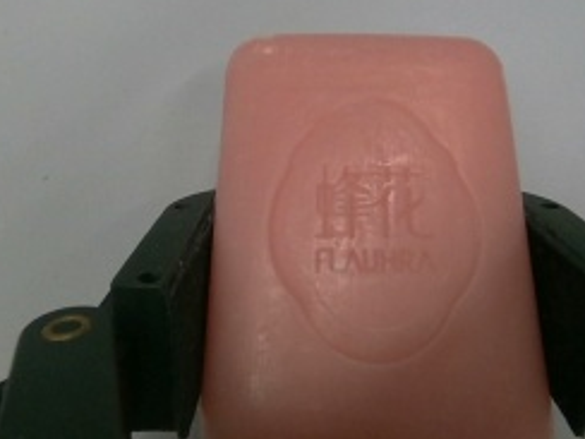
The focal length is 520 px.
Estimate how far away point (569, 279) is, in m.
0.071
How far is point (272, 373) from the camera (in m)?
0.068
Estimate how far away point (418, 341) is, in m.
0.068
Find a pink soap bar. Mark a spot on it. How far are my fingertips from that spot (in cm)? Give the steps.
Where the fingertips would meet: pixel (349, 234), depth ~ 11.4 cm
Pink soap bar: pixel (377, 385), depth ~ 6.7 cm
Forward = object depth - fingertip depth = 6.7 - 11.4 = -4.7 cm
Right of the fingertips ~ 0.0 cm
Down from the fingertips ~ 1.6 cm
Total distance = sqrt(forward**2 + right**2 + down**2) = sqrt((-4.7)**2 + 0.0**2 + 1.6**2) = 5.0 cm
